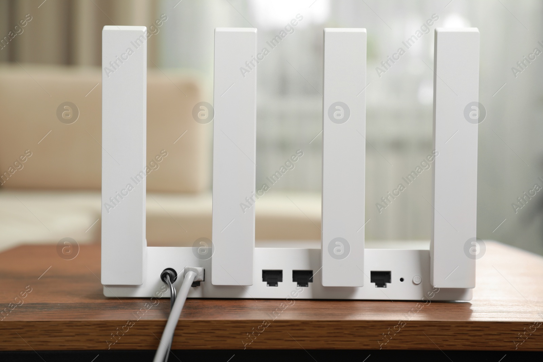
Width of the white router near (338, 181) please. Answer in cm.
22cm.
Width of the white antenna near (454, 155) please. Answer in cm.
2cm.
What size is the white antenna near (454, 155) along its longest edge? Answer in cm.
15cm.
How far away does the white router near (338, 181) sit from the point where this was shot? Answer in cm.
31cm.
The white antenna near (454, 155) — depth? Answer in cm.
31cm.
